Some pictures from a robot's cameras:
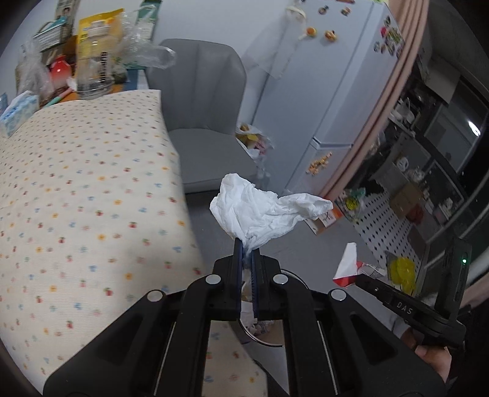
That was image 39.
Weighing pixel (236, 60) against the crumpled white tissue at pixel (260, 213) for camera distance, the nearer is the crumpled white tissue at pixel (260, 213).
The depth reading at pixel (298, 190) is 1125 mm.
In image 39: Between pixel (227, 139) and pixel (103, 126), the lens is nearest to pixel (103, 126).
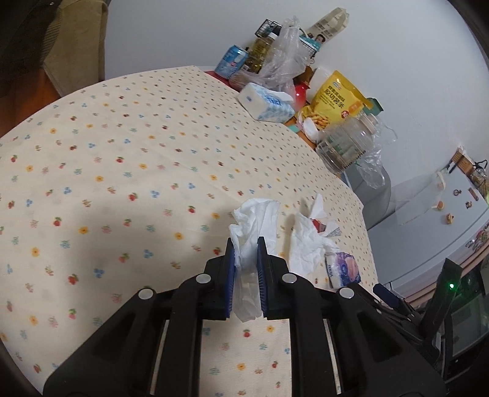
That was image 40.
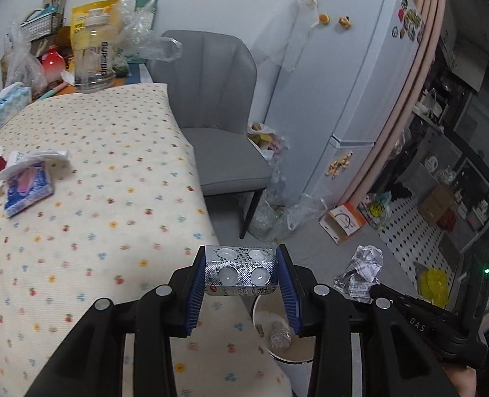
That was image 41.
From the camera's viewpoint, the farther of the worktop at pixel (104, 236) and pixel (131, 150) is pixel (131, 150).
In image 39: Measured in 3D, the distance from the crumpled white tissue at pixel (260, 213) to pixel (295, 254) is 1071 mm.
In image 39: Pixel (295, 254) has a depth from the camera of 1094 mm.
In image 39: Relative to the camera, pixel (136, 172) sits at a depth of 216 mm.
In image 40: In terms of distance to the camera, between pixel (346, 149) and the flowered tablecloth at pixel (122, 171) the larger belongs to pixel (346, 149).
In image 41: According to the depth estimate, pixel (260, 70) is 1028 mm from the camera.
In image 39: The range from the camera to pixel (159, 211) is 190 mm.
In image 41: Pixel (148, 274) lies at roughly 149 mm from the camera.
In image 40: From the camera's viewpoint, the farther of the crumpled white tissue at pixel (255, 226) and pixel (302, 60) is pixel (302, 60).
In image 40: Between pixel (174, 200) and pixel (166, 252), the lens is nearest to pixel (166, 252).
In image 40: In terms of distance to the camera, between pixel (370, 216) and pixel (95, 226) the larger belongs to pixel (370, 216).
